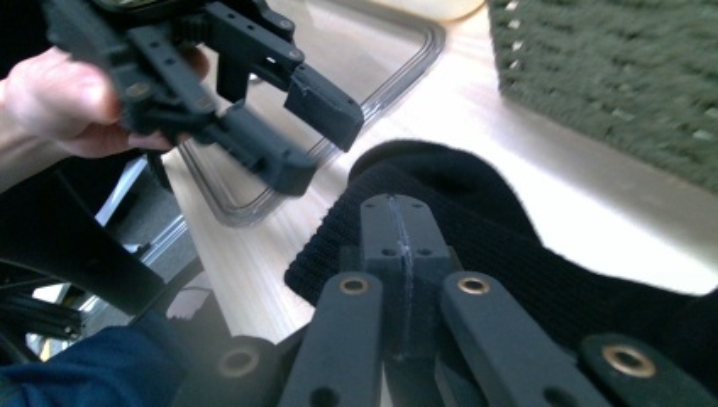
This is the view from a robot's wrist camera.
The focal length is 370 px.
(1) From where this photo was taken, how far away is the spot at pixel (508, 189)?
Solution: Around 0.170 metres.
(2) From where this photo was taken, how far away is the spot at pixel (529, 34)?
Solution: Around 0.157 metres.
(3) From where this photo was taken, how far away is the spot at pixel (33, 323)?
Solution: Around 1.174 metres.
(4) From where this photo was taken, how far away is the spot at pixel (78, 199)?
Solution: Around 0.406 metres.
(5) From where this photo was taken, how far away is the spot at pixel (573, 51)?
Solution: Around 0.145 metres.
